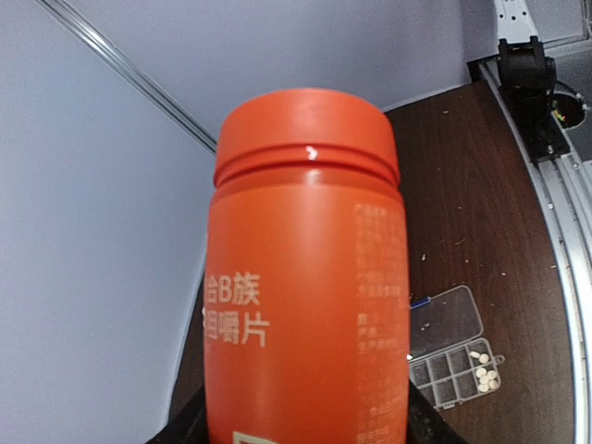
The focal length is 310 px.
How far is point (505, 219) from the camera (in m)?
0.370
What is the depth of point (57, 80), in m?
0.506
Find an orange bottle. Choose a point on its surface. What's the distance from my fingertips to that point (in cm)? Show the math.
Where the fingertips would meet: pixel (307, 393), depth ≈ 9.3 cm
Orange bottle: pixel (307, 287), depth ≈ 5.5 cm
Ahead = object depth − fingertip depth = 5.5 − 9.3 = -3.8 cm
Right of the fingertips ≈ -0.1 cm
Down from the fingertips ≈ -4.3 cm
Distance = √(ahead² + right² + down²) = √((-3.8)² + (-0.1)² + (-4.3)²) = 5.7 cm
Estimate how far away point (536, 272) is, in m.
0.311
